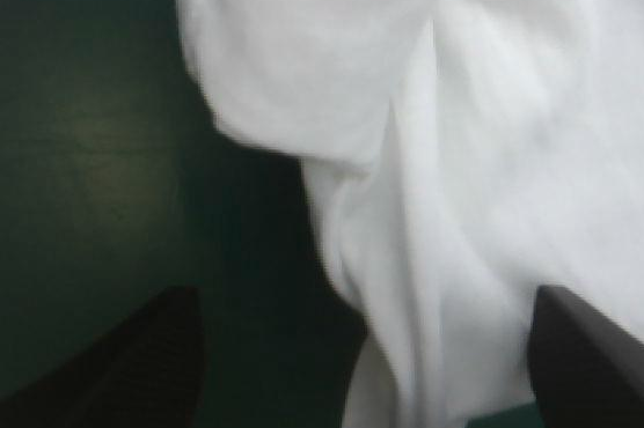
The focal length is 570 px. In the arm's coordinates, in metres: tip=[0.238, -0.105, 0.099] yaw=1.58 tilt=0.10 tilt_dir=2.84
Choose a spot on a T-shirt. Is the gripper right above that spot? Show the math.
T-shirt: at (505, 103)
Spot straight below the gripper: (373, 326)
Error right in the image ≈ 0.026 m
Error up in the image ≈ 0.046 m
Image right, in the arm's axes = (cos(yaw), sin(yaw)) = (cos(1.58), sin(1.58)) = (-0.009, 1.000)
Image up, in the arm's axes = (-sin(yaw), cos(yaw)) = (-1.000, -0.009)
Move = error right * image right + error up * image up = 0.026 * (-0.009, 1.000) + 0.046 * (-1.000, -0.009) = (-0.046, 0.026) m
Goal = tip + move = (0.238, -0.105) + (-0.046, 0.026) = (0.192, -0.079) m
Length of the move = sqrt((-0.046)^2 + 0.026^2) = 0.053 m
Lined up (within 0.02 m)? 0.053 >= 0.02, so no
